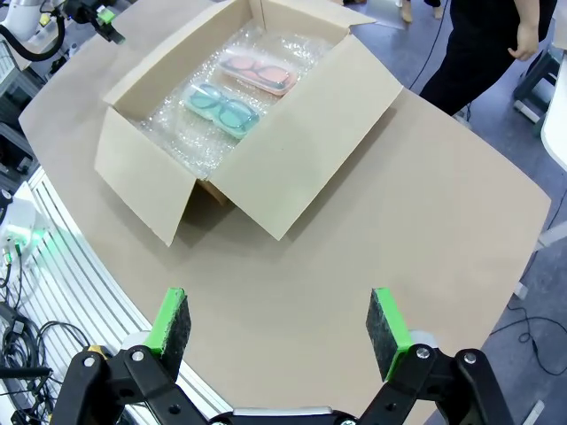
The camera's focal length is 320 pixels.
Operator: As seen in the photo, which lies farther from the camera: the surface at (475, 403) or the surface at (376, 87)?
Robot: The surface at (376, 87)
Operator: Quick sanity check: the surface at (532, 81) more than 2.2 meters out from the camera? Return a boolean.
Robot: False
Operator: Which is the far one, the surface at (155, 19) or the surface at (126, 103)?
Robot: The surface at (155, 19)
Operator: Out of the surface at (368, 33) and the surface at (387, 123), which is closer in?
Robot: The surface at (387, 123)
